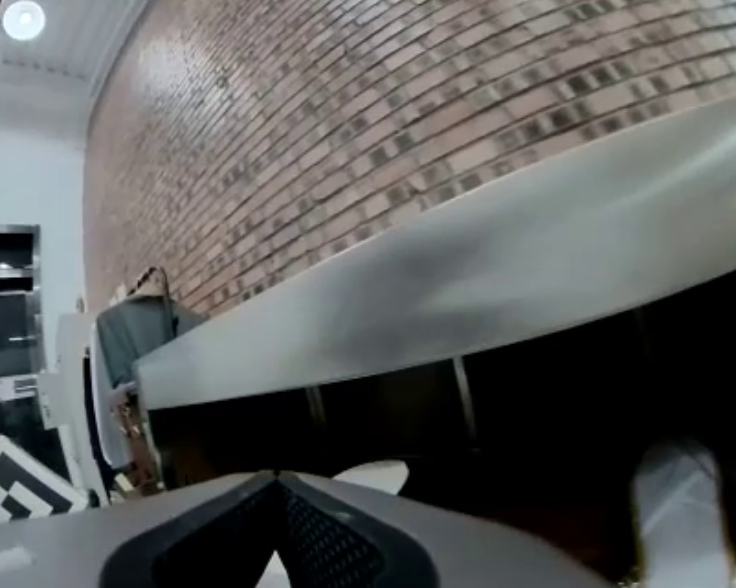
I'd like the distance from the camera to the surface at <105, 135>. about 77.6 inches
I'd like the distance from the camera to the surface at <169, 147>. about 48.5 inches
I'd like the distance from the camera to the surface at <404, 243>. about 6.4 inches
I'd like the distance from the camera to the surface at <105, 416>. about 20.7 inches
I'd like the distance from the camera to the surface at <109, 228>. about 67.1 inches
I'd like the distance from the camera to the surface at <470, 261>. about 5.8 inches
